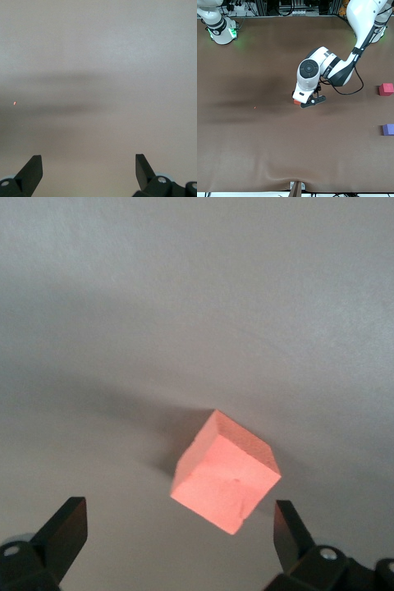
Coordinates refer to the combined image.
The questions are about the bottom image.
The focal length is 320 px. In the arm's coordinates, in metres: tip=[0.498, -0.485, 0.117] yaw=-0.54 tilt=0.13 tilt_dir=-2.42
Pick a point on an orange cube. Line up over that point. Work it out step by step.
Orange cube: at (225, 472)
Where the gripper would land: (191, 457)
Error right in the image ≈ 0.025 m
Error up in the image ≈ -0.006 m
Image right, in the arm's axes = (cos(yaw), sin(yaw)) = (cos(-0.54), sin(-0.54)) = (0.858, -0.514)
Image up, in the arm's axes = (-sin(yaw), cos(yaw)) = (0.514, 0.858)
Move = error right × image right + error up × image up = 0.025 × (0.858, -0.514) + (-0.006) × (0.514, 0.858) = (0.018, -0.018) m
Goal = tip + move = (0.498, -0.485) + (0.018, -0.018) = (0.516, -0.503) m
Length of the move = √(0.018² + (-0.018)²) = 0.025 m
Already lined up (within 0.02 m)? 0.025 ≥ 0.02, so no
